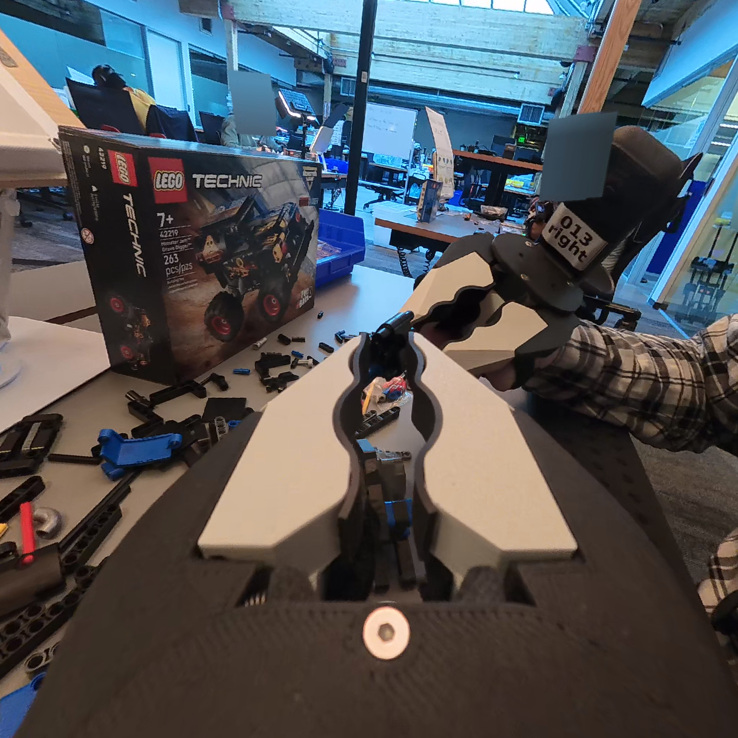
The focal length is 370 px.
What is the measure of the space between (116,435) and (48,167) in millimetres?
218

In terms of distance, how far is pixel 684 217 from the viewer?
374.0 centimetres

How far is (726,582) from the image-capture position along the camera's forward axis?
0.244 m

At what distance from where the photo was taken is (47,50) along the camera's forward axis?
504.5 cm

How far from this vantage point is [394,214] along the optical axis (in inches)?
80.72

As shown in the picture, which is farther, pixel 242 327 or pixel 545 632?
pixel 242 327

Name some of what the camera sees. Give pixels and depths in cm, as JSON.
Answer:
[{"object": "small black connector", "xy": [390, 332], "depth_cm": 14.7}, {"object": "blue panel", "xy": [140, 449], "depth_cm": 26.5}]

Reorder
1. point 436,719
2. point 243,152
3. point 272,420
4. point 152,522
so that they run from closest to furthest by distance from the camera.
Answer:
point 436,719 < point 152,522 < point 272,420 < point 243,152

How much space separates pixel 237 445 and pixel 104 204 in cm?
28.9

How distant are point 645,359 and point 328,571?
331mm

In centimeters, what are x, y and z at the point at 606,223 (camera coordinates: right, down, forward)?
(14.2, -8.7, 21.4)

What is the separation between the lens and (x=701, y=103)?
4255mm

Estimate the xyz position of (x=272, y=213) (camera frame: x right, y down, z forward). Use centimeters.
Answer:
(-10.1, -16.5, 40.3)

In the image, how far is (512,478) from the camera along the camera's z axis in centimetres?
7.4

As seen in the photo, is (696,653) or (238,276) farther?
(238,276)

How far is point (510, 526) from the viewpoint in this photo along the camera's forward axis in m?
0.065

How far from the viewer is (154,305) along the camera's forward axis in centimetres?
31.1

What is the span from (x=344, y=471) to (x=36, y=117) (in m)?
0.422
